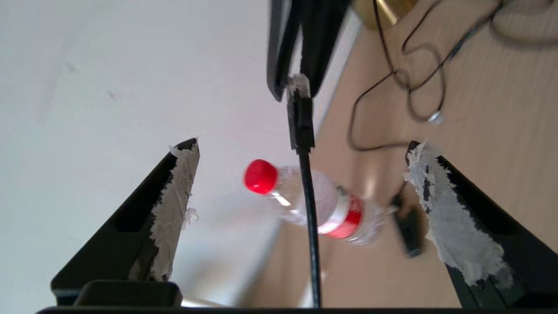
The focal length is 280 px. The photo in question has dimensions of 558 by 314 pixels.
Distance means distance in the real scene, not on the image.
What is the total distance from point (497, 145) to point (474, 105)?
6.2 centimetres

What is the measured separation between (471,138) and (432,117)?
0.060 meters

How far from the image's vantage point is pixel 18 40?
29.4 cm

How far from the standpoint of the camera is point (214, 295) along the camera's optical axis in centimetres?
47.2

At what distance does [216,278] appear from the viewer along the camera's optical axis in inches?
18.49

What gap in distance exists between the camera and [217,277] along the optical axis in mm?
471

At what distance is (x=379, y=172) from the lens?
1.360 ft

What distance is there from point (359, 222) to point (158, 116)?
297mm

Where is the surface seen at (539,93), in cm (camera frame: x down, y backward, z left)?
(-7.3, -30.7, -28.2)

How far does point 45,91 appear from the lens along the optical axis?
31.1 centimetres

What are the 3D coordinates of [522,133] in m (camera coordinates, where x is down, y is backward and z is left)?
(-0.029, -0.304, -0.261)

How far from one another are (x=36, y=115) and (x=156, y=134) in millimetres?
127

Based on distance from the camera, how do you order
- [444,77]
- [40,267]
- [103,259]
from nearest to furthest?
[103,259] → [40,267] → [444,77]

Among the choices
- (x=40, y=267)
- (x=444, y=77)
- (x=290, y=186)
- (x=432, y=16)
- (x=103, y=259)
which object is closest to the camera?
(x=103, y=259)

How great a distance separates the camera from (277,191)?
0.278 metres

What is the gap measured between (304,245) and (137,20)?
0.404m

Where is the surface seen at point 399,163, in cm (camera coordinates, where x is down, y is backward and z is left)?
(0.5, -39.8, -16.5)

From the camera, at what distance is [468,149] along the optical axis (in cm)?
33.8

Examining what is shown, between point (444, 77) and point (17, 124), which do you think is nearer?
point (17, 124)

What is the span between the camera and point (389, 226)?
0.370 m

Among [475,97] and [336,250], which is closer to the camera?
[475,97]

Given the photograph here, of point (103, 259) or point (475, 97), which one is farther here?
point (475, 97)

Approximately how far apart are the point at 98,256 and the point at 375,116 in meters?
0.450
